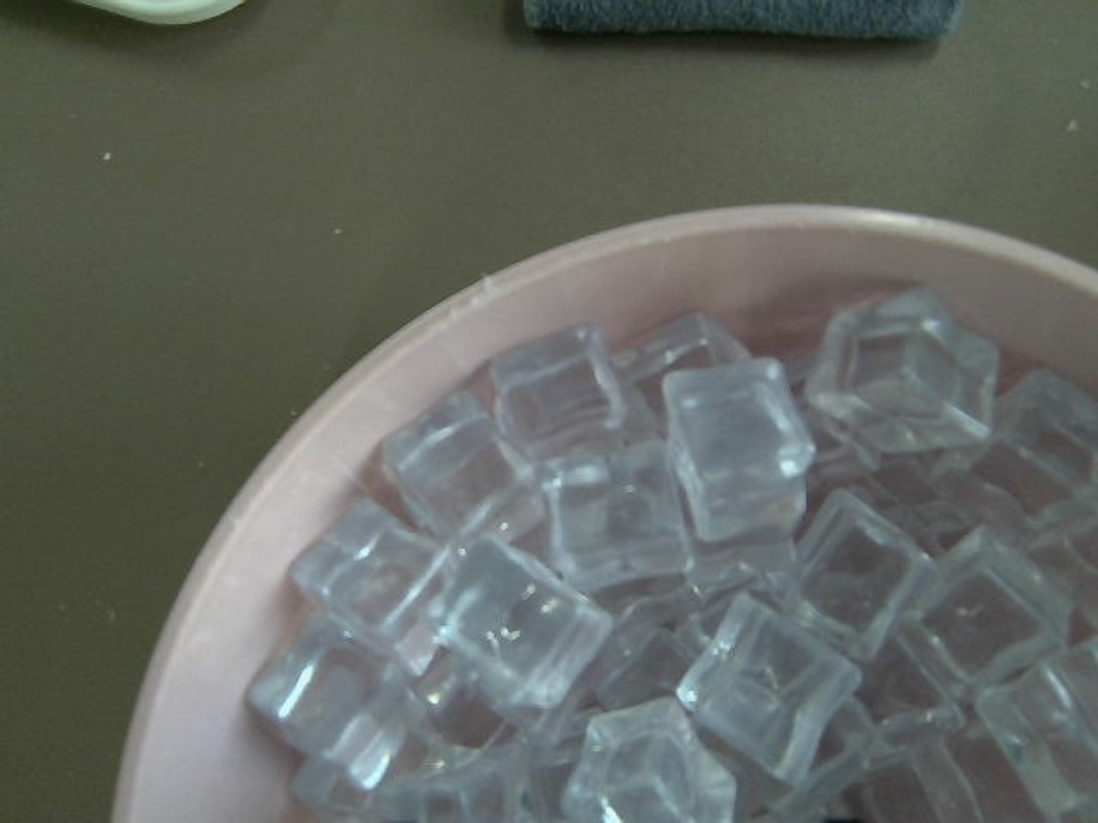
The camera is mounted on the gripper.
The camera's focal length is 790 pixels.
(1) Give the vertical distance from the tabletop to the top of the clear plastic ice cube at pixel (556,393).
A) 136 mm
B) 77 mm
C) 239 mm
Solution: B
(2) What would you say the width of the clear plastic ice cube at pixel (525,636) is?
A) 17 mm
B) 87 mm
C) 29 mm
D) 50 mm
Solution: C
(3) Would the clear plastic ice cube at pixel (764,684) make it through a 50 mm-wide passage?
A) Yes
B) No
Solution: A
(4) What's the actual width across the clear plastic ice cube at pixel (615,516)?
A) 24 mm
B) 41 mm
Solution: A
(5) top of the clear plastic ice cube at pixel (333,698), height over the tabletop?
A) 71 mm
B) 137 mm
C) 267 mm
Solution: A
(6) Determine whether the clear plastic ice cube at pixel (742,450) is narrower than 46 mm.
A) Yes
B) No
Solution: A
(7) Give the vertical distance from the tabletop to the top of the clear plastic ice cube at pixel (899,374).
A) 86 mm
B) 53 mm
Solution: A
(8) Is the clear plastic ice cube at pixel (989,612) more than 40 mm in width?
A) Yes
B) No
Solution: B
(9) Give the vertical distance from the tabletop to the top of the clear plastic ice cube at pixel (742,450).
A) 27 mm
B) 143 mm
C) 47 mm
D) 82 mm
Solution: D
